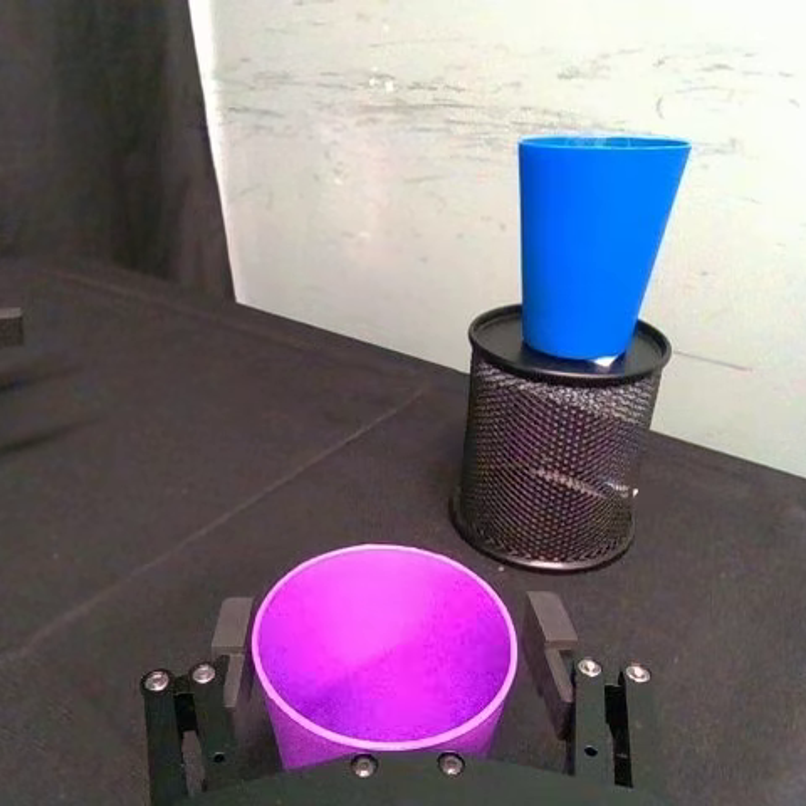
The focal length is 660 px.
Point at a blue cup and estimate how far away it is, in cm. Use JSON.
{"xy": [598, 193], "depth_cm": 23.6}
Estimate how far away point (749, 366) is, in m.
0.611
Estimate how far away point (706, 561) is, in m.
0.303
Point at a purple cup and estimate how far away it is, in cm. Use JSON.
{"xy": [385, 647], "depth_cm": 19.5}
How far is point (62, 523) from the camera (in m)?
0.333
